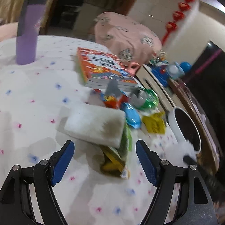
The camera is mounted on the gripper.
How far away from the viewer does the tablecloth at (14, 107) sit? 12.4 centimetres.
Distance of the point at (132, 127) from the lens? 22.3 centimetres.
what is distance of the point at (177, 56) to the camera 117.6 centimetres.
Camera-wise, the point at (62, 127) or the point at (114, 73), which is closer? The point at (62, 127).
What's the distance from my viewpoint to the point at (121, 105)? 23.4 centimetres.
